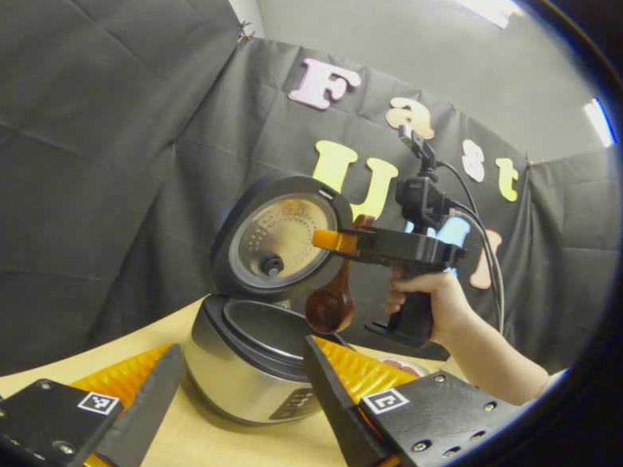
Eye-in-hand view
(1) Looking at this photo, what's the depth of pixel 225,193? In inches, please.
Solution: 34.0 in.
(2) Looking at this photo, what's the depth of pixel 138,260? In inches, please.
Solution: 29.5 in.
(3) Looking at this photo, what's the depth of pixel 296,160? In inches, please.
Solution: 38.0 in.
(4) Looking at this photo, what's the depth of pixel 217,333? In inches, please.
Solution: 10.7 in.
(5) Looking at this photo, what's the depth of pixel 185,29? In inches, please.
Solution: 23.9 in.
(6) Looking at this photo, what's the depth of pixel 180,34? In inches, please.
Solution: 23.3 in.
